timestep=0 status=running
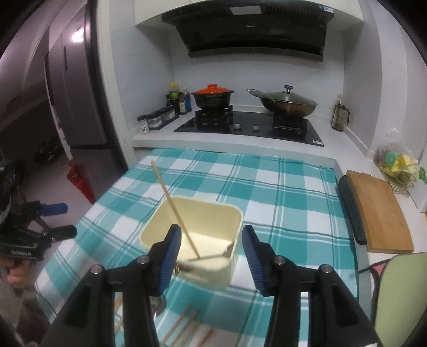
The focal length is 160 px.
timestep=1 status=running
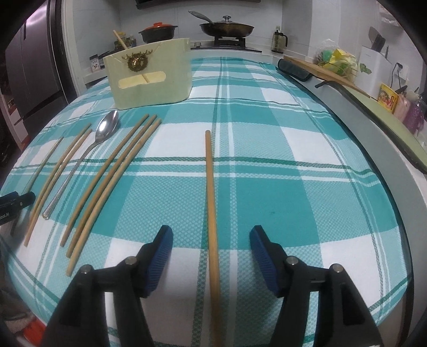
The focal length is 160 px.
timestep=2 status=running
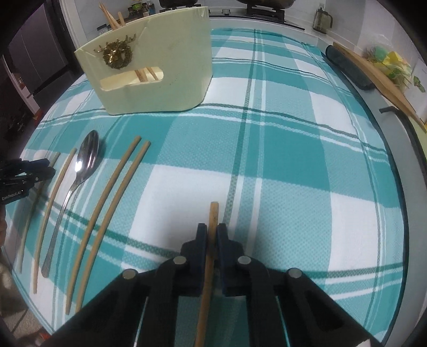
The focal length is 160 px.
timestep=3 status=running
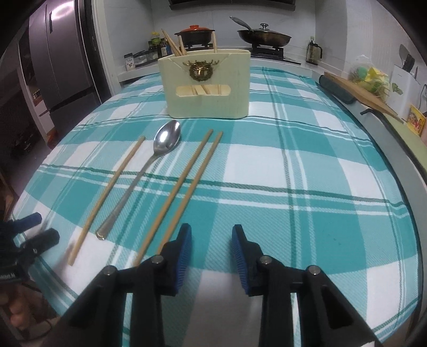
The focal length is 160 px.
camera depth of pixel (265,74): 0.53 m
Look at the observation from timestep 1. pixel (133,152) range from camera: 0.18 m
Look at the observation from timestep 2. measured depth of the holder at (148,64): 0.13 m
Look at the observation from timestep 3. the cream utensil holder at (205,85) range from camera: 0.24 m
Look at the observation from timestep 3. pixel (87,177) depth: 0.21 m
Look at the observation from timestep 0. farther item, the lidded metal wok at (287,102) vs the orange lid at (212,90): the orange lid
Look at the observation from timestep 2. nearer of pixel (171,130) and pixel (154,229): pixel (154,229)
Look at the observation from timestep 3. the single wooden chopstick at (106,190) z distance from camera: 0.19 m
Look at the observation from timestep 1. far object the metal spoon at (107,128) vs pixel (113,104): pixel (113,104)
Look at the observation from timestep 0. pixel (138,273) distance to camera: 0.07 m
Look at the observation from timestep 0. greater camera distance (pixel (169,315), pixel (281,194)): pixel (281,194)
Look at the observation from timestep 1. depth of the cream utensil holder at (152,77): 0.23 m
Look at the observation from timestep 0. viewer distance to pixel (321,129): 0.76 m
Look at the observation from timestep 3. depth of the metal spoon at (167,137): 0.23 m
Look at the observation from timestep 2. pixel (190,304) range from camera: 0.10 m
